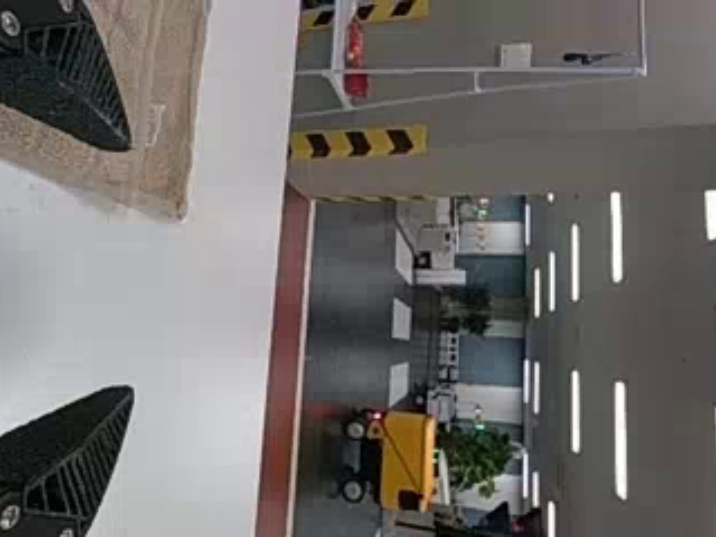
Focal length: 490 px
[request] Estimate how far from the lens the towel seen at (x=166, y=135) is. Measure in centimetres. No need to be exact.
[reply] 31 centimetres.
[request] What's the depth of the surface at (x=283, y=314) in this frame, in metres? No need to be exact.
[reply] 2.86 metres.
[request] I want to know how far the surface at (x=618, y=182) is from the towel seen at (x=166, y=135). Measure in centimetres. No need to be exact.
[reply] 262 centimetres.
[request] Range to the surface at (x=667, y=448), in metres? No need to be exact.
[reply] 4.48 metres.
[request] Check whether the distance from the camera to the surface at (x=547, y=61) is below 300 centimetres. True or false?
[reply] True.
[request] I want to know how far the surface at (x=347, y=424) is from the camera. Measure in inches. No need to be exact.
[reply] 173 inches.
